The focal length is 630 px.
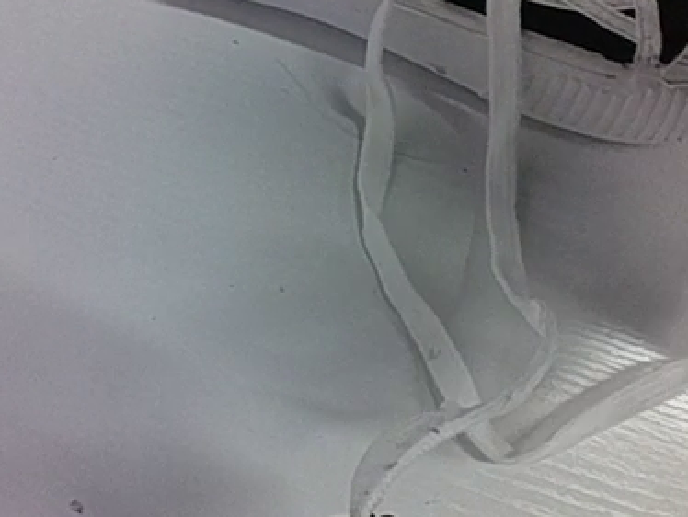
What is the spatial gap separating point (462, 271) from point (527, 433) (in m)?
0.050

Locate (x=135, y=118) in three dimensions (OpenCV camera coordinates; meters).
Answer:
(-0.070, -0.046, 0.197)

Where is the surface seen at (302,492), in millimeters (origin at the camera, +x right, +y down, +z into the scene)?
(-12, 66, 170)

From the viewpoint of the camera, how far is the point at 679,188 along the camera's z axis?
17.8cm

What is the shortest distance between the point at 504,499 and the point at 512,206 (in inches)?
3.35

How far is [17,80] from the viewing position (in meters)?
0.205

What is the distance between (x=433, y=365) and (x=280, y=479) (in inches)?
2.13

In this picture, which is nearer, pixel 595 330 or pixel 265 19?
pixel 595 330

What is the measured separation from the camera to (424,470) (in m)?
0.168

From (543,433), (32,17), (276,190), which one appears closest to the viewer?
(543,433)

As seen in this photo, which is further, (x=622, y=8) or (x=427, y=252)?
(x=427, y=252)

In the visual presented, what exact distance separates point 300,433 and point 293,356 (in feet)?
0.073

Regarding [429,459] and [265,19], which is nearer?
[429,459]

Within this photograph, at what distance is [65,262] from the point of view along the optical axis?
18.9 cm

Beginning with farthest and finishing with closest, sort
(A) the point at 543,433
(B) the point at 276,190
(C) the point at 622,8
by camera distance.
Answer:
(B) the point at 276,190
(A) the point at 543,433
(C) the point at 622,8

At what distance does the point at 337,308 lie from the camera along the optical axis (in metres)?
0.179

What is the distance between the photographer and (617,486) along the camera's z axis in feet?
0.532

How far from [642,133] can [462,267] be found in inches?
2.65

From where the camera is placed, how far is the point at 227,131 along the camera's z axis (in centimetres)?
19.3

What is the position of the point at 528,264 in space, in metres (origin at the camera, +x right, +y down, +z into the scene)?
(0.054, 0.002, 0.177)

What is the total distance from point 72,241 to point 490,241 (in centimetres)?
13.1

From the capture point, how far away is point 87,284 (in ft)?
0.613

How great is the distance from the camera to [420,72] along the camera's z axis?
191mm
